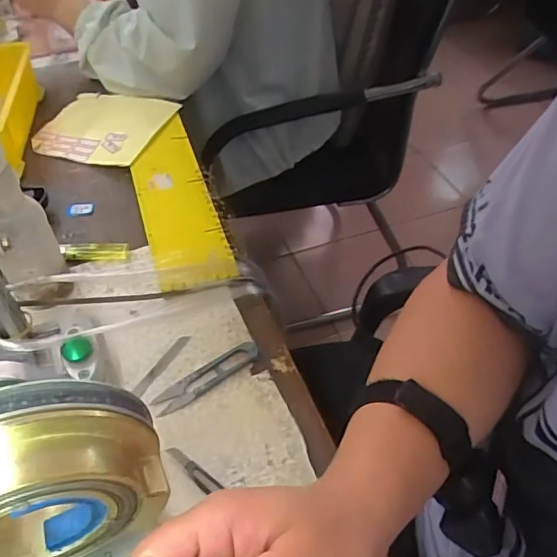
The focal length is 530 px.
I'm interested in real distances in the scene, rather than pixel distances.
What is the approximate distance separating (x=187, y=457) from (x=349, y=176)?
75.0cm

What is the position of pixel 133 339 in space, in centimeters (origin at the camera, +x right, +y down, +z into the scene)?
(-13.6, 5.7, 48.7)

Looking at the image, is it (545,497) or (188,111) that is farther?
(188,111)

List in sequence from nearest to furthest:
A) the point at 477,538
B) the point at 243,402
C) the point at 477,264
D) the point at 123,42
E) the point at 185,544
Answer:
the point at 185,544, the point at 477,538, the point at 477,264, the point at 243,402, the point at 123,42

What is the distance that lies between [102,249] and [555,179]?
1.382 ft

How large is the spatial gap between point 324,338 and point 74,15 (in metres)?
0.85

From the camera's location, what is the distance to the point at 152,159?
2.126 ft

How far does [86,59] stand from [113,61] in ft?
0.15

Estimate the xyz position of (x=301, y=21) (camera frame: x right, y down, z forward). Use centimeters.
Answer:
(3.8, -43.2, 90.7)

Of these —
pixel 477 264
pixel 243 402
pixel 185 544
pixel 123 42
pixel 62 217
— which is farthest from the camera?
pixel 123 42

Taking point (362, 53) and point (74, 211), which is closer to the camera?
point (74, 211)

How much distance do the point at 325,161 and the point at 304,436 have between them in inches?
27.44

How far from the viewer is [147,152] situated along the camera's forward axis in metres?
0.66

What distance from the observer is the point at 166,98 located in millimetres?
741

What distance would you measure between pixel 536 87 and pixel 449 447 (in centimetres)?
204.2

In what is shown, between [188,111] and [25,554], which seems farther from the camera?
[188,111]

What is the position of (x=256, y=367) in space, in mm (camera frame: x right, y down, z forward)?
(-20, 79, 468)

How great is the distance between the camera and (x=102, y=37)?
2.432 ft

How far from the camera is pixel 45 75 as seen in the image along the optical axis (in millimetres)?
803

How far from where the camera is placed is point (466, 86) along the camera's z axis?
1.88 m

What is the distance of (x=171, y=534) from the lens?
0.771 feet

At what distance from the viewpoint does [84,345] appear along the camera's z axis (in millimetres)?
418

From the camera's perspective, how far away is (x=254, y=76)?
2.873ft
